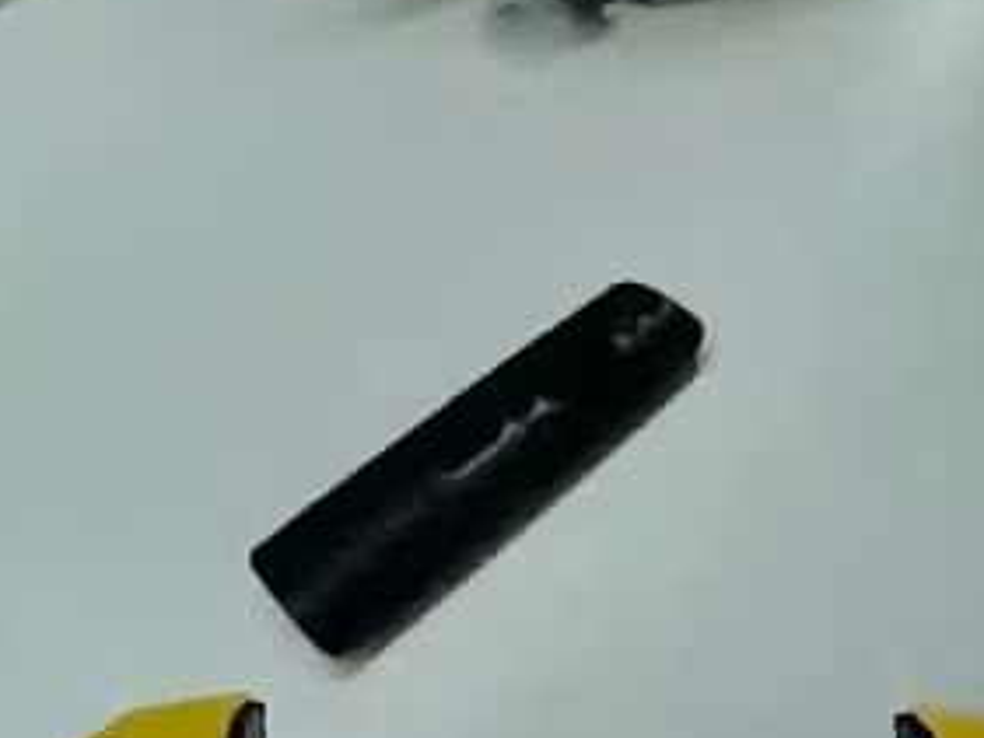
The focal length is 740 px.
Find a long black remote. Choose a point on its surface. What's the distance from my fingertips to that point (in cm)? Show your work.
Where the fingertips would meet: pixel (579, 631), depth ≈ 12.4 cm
Long black remote: pixel (495, 456), depth ≈ 19.5 cm
Forward = object depth - fingertip depth = 19.5 - 12.4 = 7.1 cm
Right of the fingertips ≈ -2.3 cm
Down from the fingertips ≈ -2.1 cm
Distance = √(forward² + right² + down²) = √(7.1² + (-2.3)² + (-2.1)²) = 7.8 cm
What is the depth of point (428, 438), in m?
0.197
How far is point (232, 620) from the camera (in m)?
0.169
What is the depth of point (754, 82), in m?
0.391
